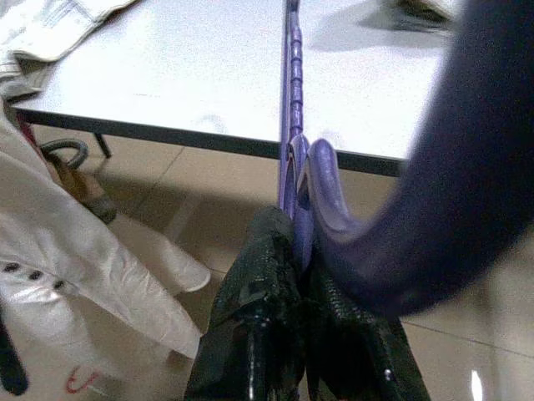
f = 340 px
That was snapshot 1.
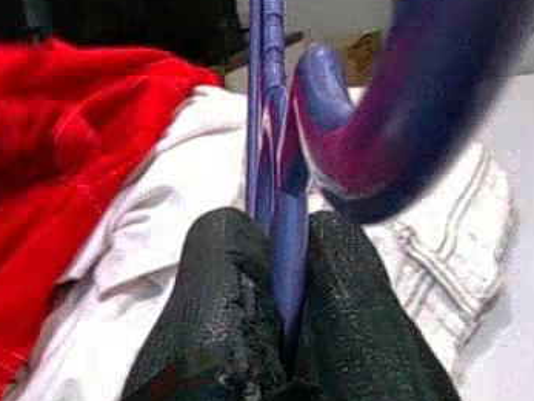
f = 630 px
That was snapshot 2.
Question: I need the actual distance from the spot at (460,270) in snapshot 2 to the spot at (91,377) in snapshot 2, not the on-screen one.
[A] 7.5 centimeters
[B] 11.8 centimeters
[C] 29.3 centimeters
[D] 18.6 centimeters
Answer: D

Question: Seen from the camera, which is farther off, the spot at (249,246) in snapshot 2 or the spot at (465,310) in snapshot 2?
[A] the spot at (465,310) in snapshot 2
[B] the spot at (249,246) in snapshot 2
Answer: A

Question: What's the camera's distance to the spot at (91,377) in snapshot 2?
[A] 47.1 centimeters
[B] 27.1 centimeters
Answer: B

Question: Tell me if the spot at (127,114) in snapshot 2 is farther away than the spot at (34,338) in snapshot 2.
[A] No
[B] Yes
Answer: B

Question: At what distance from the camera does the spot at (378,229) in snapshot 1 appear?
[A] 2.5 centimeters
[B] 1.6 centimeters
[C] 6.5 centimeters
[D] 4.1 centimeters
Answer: C

